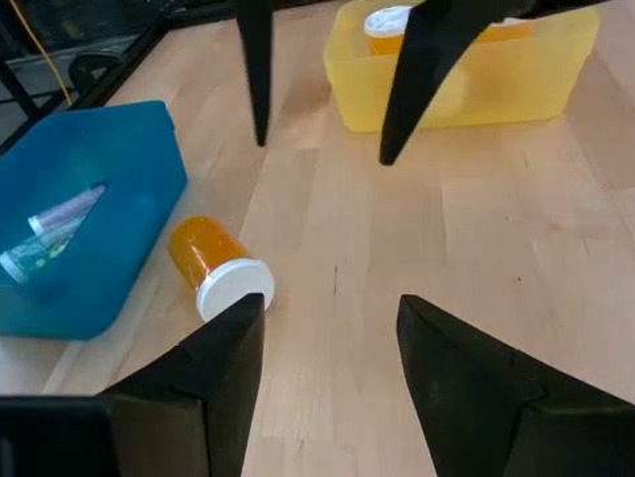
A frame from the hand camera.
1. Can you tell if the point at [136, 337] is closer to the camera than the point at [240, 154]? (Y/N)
Y
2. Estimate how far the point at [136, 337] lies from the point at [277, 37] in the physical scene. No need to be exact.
0.45 m
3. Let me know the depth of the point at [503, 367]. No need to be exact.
0.07 m
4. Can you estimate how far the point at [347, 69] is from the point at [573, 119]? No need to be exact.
0.17 m
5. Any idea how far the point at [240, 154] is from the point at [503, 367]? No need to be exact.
0.35 m
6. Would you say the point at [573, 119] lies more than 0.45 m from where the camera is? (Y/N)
N
